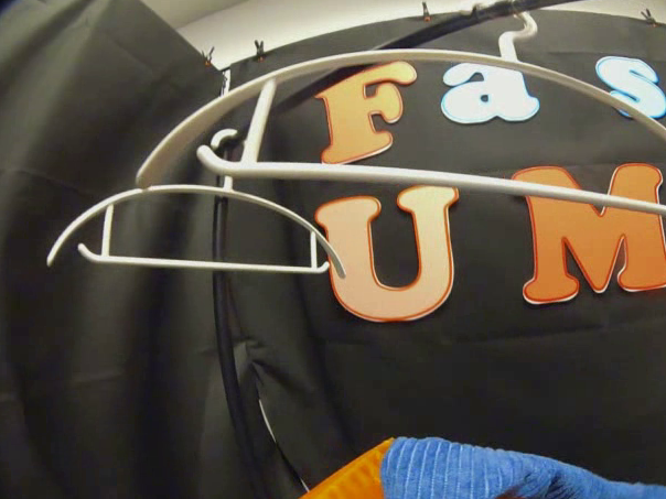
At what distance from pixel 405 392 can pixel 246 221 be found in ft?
2.028

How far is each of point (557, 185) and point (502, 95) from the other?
280mm

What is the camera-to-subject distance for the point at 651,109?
20.05 inches

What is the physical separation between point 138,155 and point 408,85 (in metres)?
0.663

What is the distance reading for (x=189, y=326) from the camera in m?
0.737

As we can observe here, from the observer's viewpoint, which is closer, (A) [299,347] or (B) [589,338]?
(B) [589,338]

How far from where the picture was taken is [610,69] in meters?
0.558

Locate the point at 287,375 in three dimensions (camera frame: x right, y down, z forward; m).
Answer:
(-0.124, 0.341, 0.808)

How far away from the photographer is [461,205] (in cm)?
69.9

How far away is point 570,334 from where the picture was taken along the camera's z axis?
0.562m

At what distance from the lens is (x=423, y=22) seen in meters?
0.789

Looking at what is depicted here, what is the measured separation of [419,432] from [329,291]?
418 mm

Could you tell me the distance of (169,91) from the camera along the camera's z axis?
0.793 m

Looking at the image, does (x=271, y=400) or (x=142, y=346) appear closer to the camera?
(x=142, y=346)

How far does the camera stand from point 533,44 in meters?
0.654

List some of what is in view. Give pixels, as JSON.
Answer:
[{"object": "black upright pole", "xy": [225, 333]}]

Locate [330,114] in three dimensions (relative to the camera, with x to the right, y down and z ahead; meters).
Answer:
(-0.023, -0.396, 0.854)

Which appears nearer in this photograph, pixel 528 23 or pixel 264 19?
pixel 528 23
